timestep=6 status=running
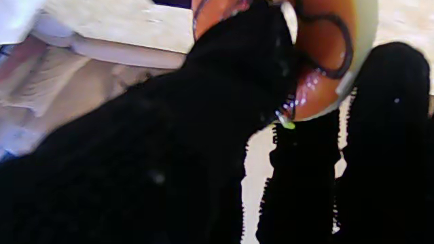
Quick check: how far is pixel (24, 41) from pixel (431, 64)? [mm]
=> 1203mm
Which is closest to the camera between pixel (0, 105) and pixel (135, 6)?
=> pixel (135, 6)
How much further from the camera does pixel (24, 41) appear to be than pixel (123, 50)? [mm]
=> 395mm
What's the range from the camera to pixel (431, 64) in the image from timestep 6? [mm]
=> 328mm
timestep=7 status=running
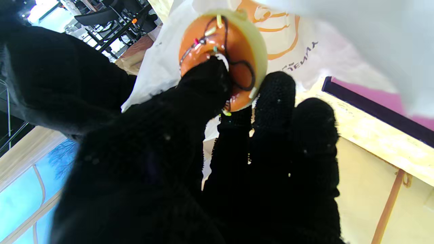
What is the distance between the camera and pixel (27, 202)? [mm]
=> 665mm
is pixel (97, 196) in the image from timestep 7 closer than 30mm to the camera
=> no
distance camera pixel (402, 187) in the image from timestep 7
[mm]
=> 353mm
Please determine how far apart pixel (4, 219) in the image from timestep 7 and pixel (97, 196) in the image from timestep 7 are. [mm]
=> 993mm
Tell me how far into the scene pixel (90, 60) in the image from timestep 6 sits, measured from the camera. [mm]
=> 931mm
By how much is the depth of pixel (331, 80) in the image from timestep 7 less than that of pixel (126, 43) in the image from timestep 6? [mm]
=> 622mm
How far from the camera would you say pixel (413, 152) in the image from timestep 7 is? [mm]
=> 293mm
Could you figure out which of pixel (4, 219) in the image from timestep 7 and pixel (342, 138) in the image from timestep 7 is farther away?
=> pixel (4, 219) in the image from timestep 7
